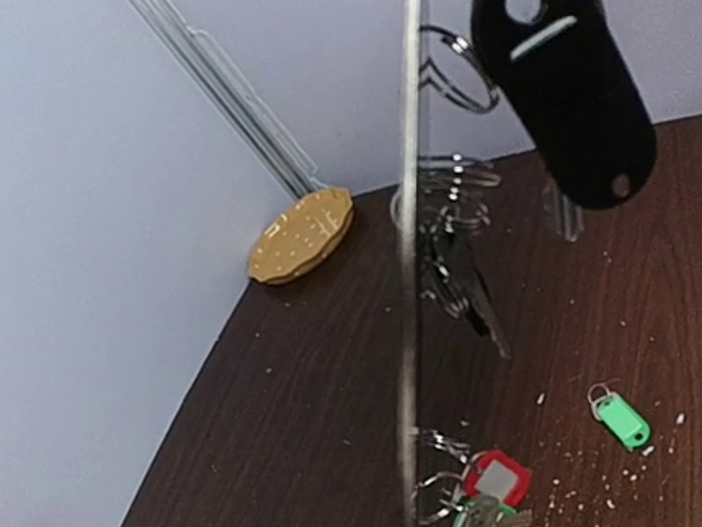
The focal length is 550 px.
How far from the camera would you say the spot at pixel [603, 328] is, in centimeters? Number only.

42.0

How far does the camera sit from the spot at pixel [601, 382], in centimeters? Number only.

38.6

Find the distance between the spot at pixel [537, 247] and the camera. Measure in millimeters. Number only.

537

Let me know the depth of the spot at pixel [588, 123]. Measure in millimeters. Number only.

89

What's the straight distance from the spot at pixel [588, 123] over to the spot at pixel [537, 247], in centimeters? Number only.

47.2

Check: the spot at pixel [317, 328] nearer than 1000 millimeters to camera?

Yes

